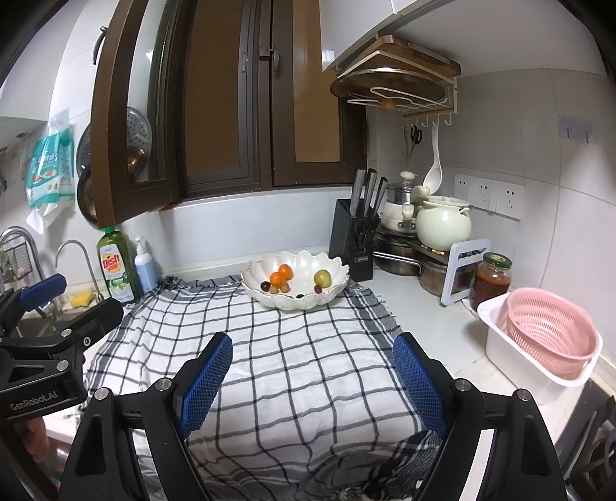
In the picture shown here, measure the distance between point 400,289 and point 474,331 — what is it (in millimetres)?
248

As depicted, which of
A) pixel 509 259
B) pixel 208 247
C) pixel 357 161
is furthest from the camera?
pixel 357 161

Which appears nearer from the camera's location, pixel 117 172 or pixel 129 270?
pixel 117 172

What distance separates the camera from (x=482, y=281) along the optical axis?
18.52 inches

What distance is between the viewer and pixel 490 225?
0.54m

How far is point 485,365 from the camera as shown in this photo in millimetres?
331

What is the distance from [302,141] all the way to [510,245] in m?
0.73

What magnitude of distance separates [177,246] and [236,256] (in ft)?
0.65

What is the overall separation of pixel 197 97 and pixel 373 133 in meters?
0.66

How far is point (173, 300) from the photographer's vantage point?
61.7 cm

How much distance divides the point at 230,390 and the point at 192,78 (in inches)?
38.42

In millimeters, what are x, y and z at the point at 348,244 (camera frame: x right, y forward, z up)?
(112, 663, 18)

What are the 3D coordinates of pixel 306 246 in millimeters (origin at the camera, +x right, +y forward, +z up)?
(-4, 828, 15)

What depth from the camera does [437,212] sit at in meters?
0.53

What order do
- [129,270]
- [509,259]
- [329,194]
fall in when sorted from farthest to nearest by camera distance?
[329,194] > [129,270] > [509,259]

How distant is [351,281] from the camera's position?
0.68 metres

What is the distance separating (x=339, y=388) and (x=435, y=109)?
0.74 m

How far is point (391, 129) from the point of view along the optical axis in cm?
75.2

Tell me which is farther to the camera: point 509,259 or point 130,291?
point 130,291

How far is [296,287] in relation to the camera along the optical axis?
0.66 m

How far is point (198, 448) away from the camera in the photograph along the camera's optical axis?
0.23 m

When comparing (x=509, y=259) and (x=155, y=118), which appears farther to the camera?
(x=155, y=118)

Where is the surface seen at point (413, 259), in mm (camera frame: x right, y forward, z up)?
(313, 675, -24)
